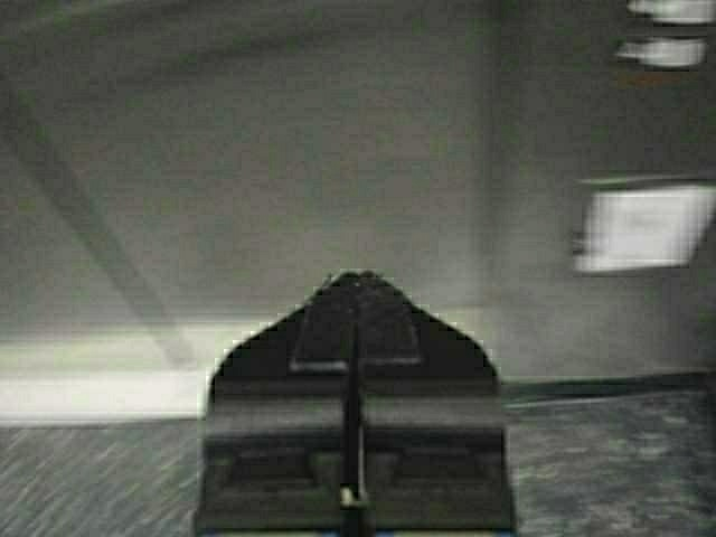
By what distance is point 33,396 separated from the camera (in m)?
1.003

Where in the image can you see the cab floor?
[627,471]
